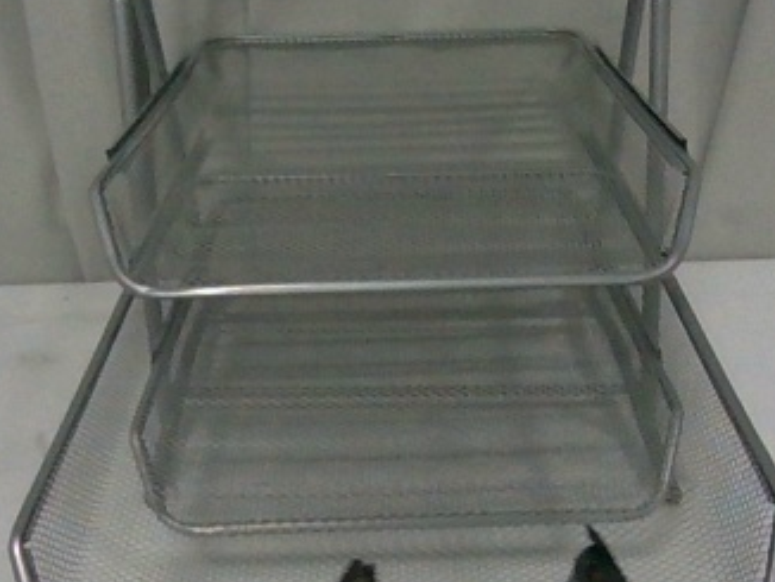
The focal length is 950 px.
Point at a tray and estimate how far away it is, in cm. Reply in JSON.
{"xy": [383, 162], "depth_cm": 67.2}
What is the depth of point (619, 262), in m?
0.464
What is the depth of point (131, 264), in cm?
41.0
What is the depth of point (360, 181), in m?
0.680
